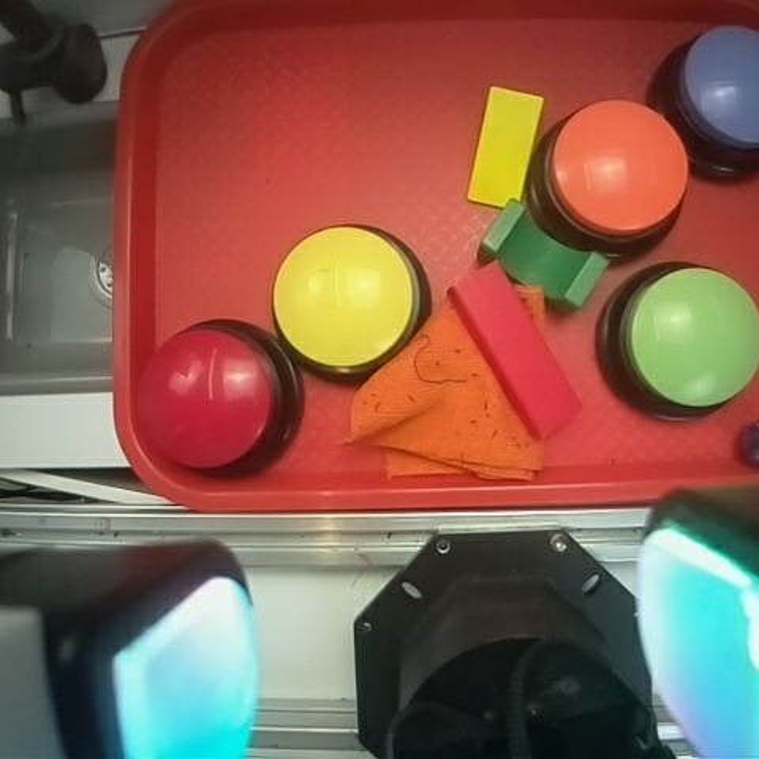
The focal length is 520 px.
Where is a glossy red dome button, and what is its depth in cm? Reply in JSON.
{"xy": [619, 158], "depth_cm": 26.1}
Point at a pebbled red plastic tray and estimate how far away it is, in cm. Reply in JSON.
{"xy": [282, 119], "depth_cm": 29.4}
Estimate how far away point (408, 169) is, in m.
0.294
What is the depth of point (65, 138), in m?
0.300
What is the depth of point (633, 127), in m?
0.262
